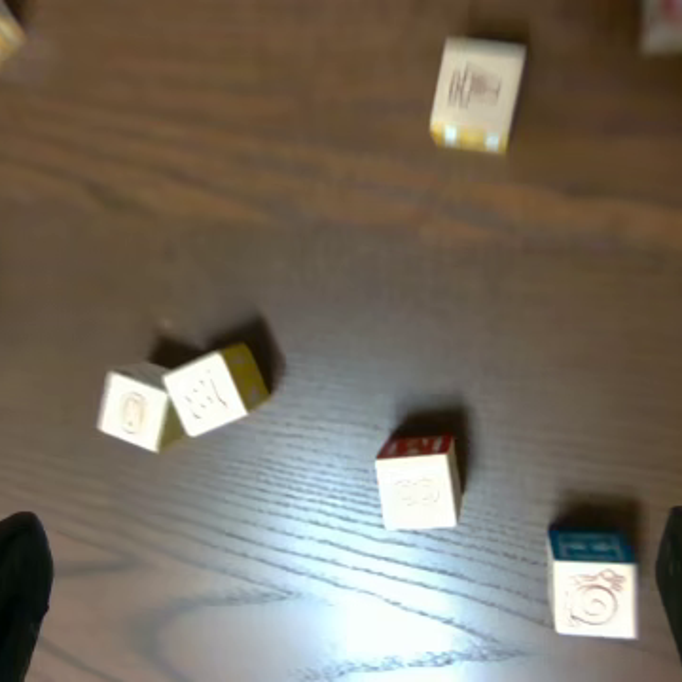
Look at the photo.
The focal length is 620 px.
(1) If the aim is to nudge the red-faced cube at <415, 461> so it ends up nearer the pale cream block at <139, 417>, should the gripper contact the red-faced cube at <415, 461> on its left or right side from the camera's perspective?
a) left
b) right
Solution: b) right
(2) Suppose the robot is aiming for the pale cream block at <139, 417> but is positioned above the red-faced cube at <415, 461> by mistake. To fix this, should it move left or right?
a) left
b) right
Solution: a) left
